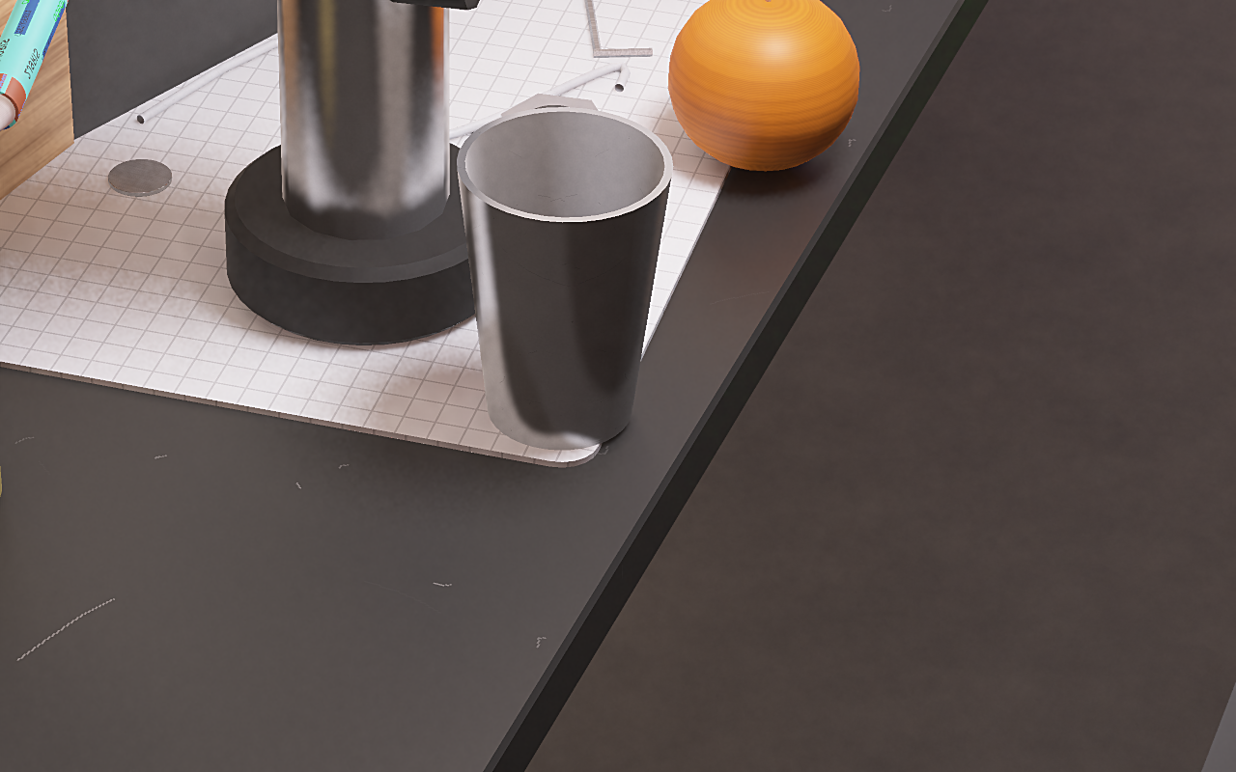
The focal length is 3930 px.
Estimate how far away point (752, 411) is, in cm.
285.6
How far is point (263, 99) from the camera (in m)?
1.618
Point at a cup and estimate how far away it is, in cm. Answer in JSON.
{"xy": [562, 270], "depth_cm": 136.7}
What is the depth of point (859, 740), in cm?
255.8
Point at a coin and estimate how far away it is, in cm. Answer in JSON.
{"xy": [140, 178], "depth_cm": 156.2}
